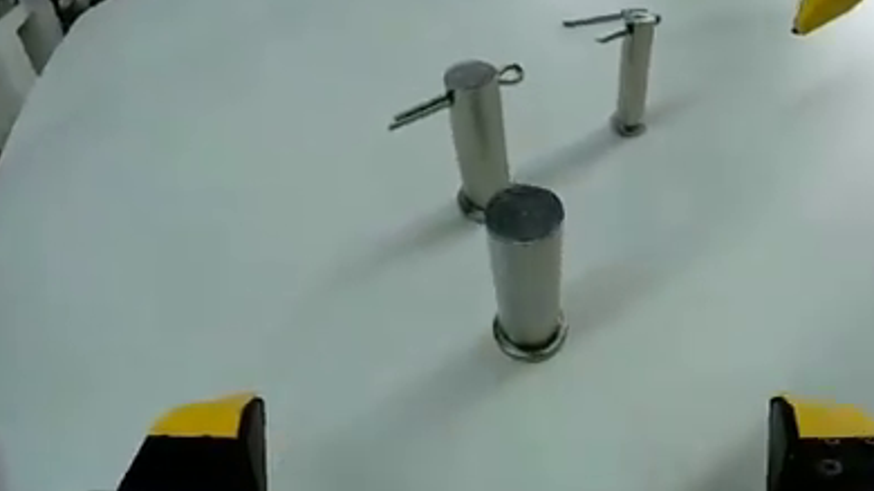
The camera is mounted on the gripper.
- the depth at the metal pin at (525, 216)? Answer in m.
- 0.115 m
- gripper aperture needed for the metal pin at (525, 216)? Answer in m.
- 0.018 m
